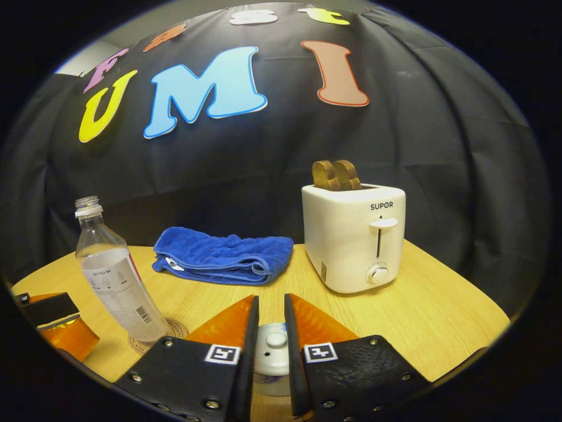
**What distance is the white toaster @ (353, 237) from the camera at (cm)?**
21.3 cm

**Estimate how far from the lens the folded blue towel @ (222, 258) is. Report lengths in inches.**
13.3 in

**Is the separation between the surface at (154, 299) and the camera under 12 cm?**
nope

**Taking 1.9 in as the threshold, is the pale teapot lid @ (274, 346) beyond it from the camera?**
yep

